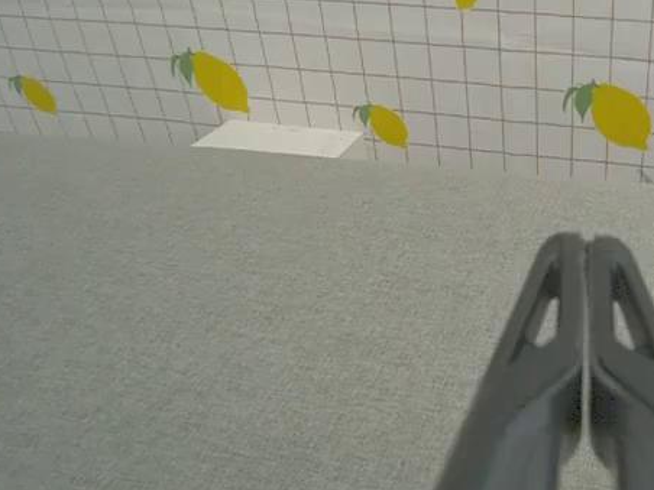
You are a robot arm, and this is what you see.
Input: Measure how much further back the surface at column 290, row 22 is relative to the surface at column 204, row 392. No need to be exact.
Output: 67 centimeters
Input: The surface at column 410, row 331 is how far from the camera? No need to be exact.
Output: 32 centimeters
Input: How much distance separates the camera from the surface at column 156, row 255? No need to be exact.
Output: 41 centimeters
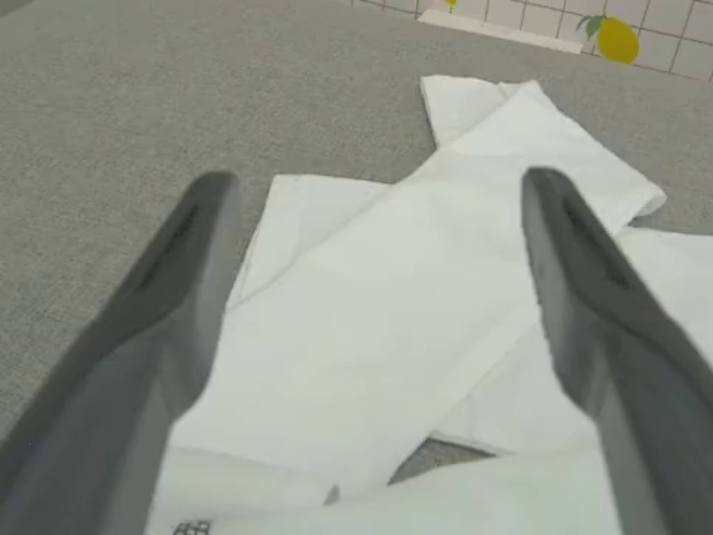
Input: Measure how much further back the surface at column 194, row 145 is relative to the surface at column 498, row 263. No need to be exact.
Output: 7 centimeters
Input: The surface at column 62, row 254 is how far from the camera? No need to be exact.
Output: 28 centimeters
Input: How much distance separates the camera from the surface at column 2, row 142? No need to be exact.
Output: 33 centimeters
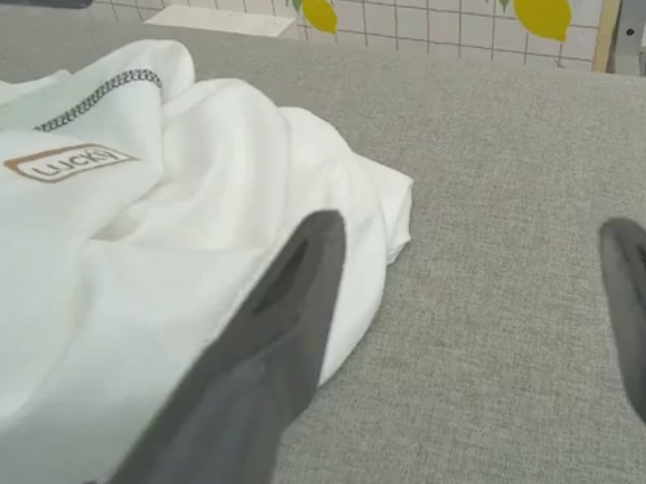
Input: Measure how much further back the surface at column 479, row 448 is relative to the surface at column 259, row 348. No need to be exact.
Output: 12 centimeters
Input: The surface at column 404, row 249 is how far from the camera? No need to be exact.
Output: 27 centimeters
Input: How much distance separates the camera from the surface at column 486, row 117? No need to be exact.
Output: 33 centimeters
